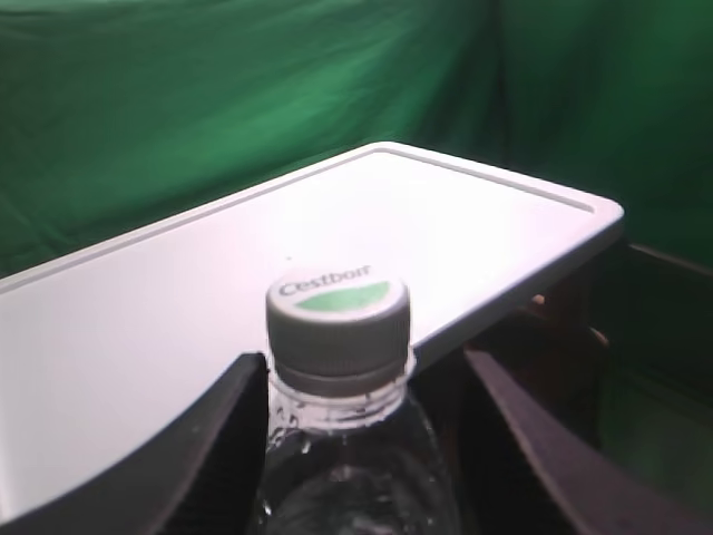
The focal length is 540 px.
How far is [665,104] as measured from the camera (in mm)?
649

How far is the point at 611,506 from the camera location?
6.6cm

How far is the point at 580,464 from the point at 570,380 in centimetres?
51.9

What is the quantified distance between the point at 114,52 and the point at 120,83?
29mm

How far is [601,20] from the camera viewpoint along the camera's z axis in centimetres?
67.8

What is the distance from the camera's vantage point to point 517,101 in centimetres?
83.6

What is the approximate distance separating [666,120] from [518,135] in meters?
0.23

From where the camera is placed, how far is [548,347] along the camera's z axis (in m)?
0.58

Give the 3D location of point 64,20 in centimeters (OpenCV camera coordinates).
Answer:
(-28.1, -21.9, 52.3)

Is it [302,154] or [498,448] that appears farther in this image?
[302,154]

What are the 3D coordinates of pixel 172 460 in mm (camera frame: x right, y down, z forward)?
(-26, 29, 77)

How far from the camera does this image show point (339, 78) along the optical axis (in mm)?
708

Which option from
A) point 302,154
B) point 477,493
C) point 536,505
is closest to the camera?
point 536,505

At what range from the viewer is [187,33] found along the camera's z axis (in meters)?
0.59

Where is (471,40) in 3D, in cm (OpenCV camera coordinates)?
(16.6, -31.4, 81.7)

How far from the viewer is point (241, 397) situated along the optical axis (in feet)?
0.31

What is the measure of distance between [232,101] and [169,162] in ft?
0.33

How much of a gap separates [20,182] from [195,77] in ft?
0.68

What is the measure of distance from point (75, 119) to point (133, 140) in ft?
0.19

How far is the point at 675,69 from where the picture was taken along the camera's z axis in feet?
2.05

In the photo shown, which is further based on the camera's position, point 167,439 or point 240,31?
point 240,31

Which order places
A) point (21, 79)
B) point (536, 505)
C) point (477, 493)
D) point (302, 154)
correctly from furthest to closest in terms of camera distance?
point (302, 154), point (21, 79), point (477, 493), point (536, 505)

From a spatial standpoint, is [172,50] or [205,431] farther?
[172,50]
